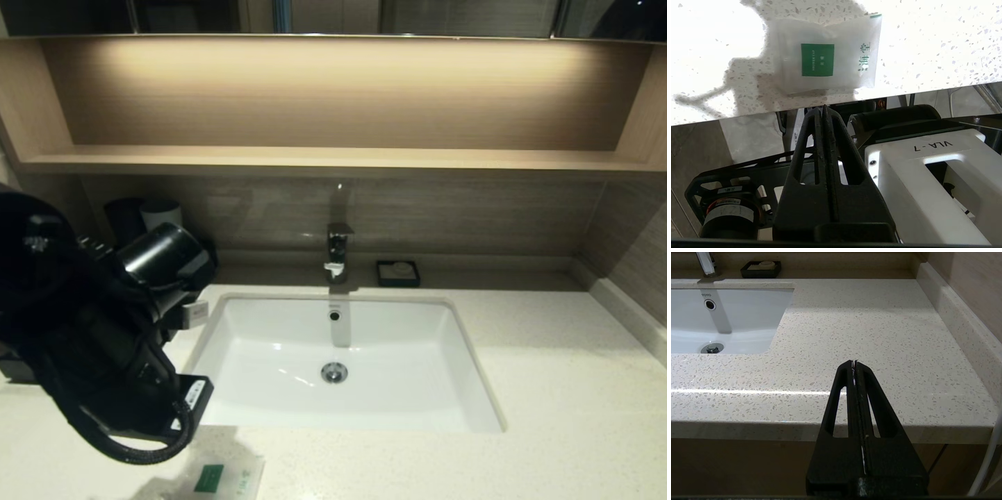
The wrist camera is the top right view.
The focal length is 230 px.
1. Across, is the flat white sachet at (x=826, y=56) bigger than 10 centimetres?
nope
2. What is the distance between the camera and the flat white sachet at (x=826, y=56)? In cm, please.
19.3 centimetres
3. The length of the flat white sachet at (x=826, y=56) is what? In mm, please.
90 millimetres
